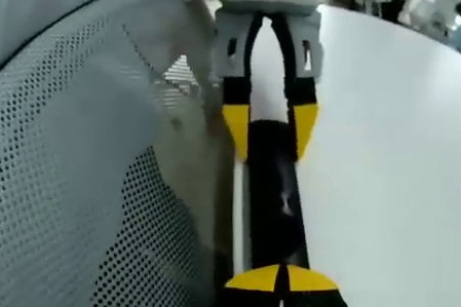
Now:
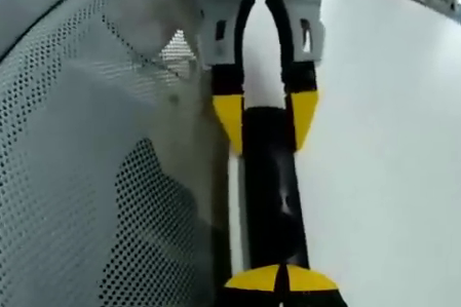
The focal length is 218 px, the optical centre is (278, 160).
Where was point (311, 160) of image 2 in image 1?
[312, 170]
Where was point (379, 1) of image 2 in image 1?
[375, 29]
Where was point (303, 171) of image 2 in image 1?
[304, 180]
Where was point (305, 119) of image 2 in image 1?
[306, 130]
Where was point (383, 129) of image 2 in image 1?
[378, 145]
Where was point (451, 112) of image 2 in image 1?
[443, 130]
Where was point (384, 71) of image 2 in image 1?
[379, 93]
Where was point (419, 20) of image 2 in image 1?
[413, 46]
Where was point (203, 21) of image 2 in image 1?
[217, 38]
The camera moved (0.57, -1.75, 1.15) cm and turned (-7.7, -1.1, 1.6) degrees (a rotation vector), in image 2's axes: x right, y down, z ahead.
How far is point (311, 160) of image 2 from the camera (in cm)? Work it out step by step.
In image 1: (312, 170)
Lens distortion: small
Without the rotation = (312, 170) rotated by (7.7, 1.1, -1.6) degrees = (316, 140)
Disparity in y = 140 − 160 = -20 px
Pixels from centre = 140 − 160 = -20 px
Depth = (focal length × move down − pixels from centre × move ahead) ÷ disparity = (218 × (-1.75) − (-20) × 1.15) ÷ (-20) = (-381.5 − (-23)) ÷ (-20) = -358.5 ÷ (-20) = 17.9 cm
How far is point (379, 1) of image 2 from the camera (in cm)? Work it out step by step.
In image 1: (375, 29)
Lens distortion: too large to triangulate
Depth by eye ≈ 42.1 cm
